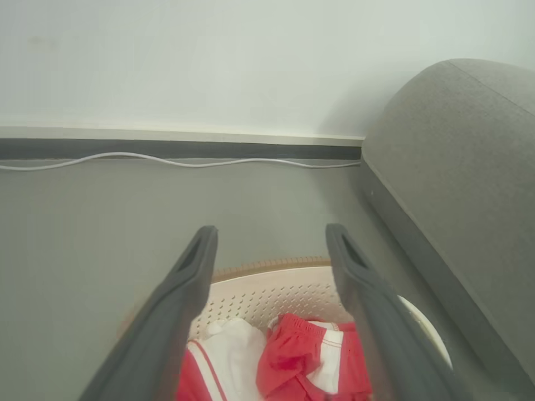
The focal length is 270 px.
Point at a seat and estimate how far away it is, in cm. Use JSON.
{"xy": [505, 194], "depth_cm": 35.1}
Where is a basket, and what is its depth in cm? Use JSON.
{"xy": [277, 289], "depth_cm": 33.7}
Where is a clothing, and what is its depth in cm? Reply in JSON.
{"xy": [305, 356], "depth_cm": 27.8}
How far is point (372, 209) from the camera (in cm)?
65.7
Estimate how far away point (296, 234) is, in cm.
54.1
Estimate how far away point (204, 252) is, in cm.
9.2
